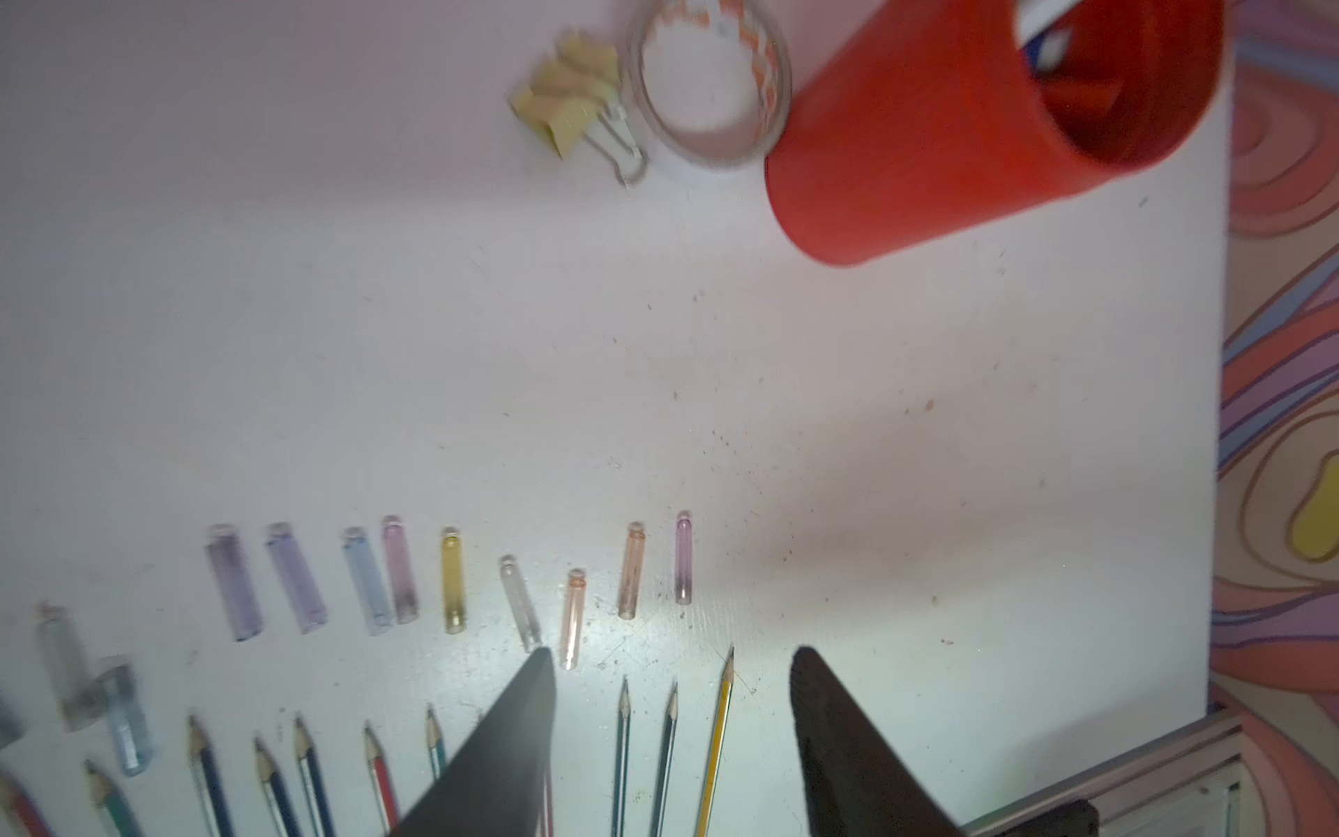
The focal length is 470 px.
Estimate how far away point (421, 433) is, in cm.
24.5
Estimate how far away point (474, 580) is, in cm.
25.7
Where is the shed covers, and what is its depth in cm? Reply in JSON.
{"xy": [450, 578], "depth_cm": 25.3}
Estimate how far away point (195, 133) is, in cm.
21.1
